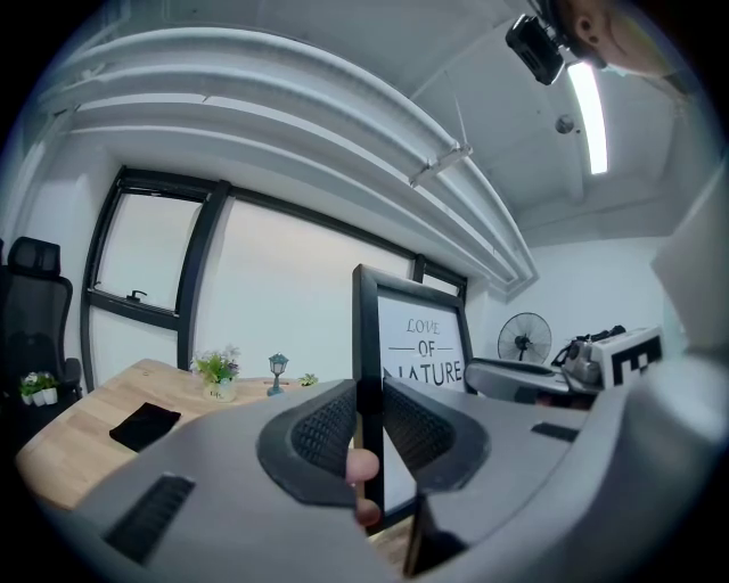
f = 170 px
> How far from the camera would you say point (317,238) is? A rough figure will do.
~1178 mm
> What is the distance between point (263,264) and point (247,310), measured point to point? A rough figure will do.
~306 mm
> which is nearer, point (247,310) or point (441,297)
point (441,297)
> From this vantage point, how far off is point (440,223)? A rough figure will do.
~1348 mm
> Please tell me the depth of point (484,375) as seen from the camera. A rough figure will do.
~134 mm
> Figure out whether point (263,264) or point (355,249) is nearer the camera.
point (263,264)
